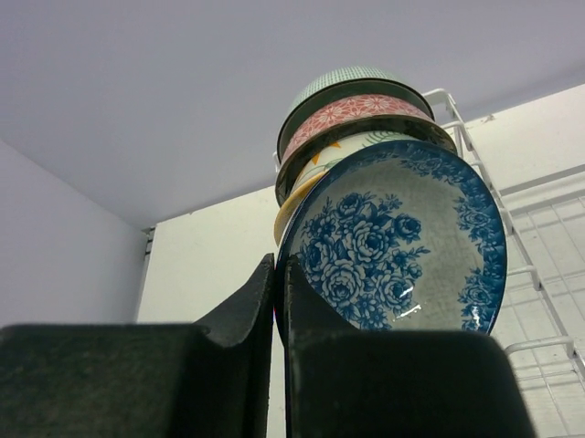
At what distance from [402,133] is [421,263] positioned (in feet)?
0.234

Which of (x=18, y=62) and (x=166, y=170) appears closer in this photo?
(x=18, y=62)

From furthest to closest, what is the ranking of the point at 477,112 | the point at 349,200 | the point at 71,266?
the point at 71,266
the point at 477,112
the point at 349,200

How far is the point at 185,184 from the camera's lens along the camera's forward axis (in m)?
0.670

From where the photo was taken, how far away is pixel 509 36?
0.470 metres

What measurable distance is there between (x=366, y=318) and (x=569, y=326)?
0.320m

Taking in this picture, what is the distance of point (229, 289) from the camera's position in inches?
23.19

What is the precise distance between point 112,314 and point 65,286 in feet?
0.344

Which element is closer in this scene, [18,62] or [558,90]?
[18,62]

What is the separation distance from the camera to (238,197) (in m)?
0.692

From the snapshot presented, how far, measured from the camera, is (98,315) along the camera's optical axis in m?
0.629

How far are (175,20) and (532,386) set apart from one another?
1.875ft

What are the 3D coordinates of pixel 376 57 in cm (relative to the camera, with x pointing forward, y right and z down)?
(48.4, 10.6, -22.4)

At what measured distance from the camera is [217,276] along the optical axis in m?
0.616

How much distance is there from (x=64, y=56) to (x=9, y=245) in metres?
0.289

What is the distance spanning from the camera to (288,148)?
0.219 meters

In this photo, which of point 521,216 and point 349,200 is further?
point 521,216

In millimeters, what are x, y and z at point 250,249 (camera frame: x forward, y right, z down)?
(615, -82, 48)

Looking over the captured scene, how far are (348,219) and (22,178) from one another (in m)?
0.617

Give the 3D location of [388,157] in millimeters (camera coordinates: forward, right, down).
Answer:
(168, 43, -30)

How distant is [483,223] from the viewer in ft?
0.590

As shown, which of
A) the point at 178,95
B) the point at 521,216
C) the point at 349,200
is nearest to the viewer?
the point at 349,200

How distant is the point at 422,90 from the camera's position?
1.746ft
